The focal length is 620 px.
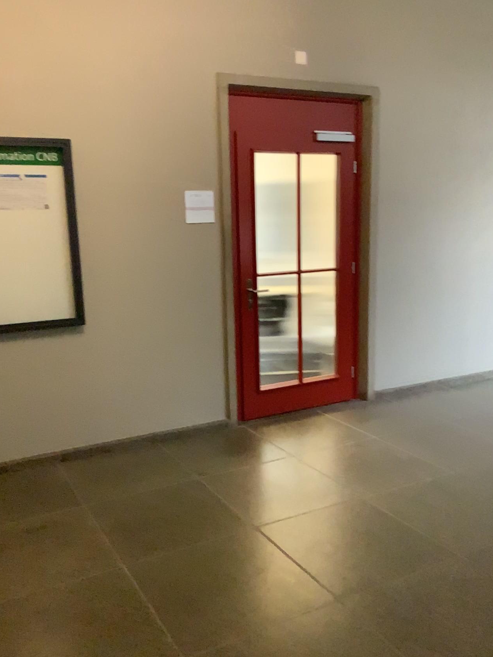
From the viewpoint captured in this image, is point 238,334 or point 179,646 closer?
point 179,646

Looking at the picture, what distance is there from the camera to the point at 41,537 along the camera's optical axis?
3011 mm

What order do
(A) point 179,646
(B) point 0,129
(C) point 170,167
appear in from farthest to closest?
(C) point 170,167 → (B) point 0,129 → (A) point 179,646

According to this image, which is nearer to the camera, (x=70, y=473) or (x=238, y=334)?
(x=70, y=473)

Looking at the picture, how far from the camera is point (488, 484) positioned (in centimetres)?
351

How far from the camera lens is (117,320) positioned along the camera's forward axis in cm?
408

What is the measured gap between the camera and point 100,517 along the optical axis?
3212 mm

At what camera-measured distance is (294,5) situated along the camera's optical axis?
4.39 m

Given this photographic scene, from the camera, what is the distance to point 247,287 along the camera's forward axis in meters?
4.51

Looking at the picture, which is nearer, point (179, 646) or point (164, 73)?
point (179, 646)

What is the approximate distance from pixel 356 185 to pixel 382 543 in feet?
9.60

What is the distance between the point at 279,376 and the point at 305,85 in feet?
7.15

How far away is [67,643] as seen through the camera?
89.2 inches

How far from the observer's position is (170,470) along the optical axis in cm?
381

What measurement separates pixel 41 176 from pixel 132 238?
26.3 inches

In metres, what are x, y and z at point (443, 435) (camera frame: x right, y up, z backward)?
(1.37, -0.74, -4.32)

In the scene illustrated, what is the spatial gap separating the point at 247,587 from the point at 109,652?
619mm

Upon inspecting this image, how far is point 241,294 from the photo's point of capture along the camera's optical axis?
4484mm

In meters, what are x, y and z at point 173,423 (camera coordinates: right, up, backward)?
(-0.51, -0.67, -4.39)

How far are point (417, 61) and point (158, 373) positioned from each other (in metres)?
3.15

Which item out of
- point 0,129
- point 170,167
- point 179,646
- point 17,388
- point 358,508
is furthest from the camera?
point 170,167

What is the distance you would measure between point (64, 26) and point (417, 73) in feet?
8.95

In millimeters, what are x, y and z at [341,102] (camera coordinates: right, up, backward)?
(717, 1710, -4719)
